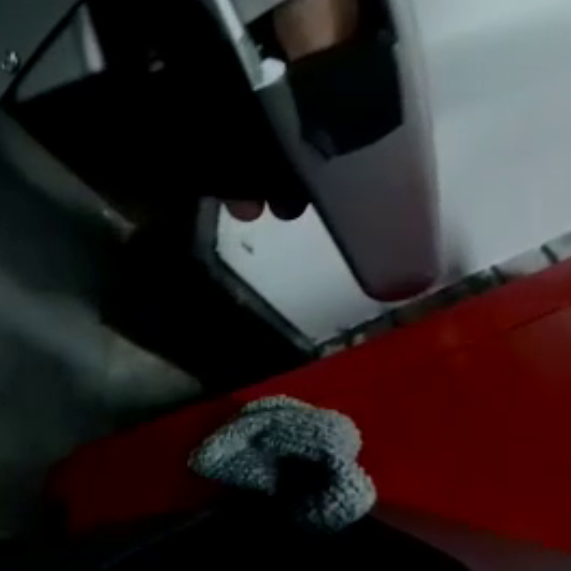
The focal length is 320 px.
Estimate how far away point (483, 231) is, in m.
0.298
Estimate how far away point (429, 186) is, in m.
0.067
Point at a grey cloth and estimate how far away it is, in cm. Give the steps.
Pixel: (285, 457)
Edges: (271, 504), (315, 409)
Apparent size = √((315 - 271)² + (504 - 409)²) = 105 px
Physical size ≈ 3.4 cm
Depth = focal length · physical size / apparent size = 320 · 3.4 / 105 = 10.4 cm
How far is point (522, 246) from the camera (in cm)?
31.1
